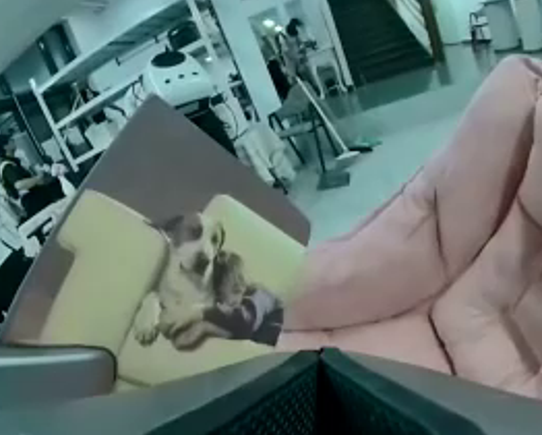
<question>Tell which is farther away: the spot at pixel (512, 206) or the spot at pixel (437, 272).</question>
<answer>the spot at pixel (437, 272)</answer>
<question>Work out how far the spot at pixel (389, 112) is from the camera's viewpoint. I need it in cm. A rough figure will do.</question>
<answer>295 cm</answer>
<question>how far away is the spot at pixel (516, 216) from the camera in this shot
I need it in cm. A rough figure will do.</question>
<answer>37 cm</answer>
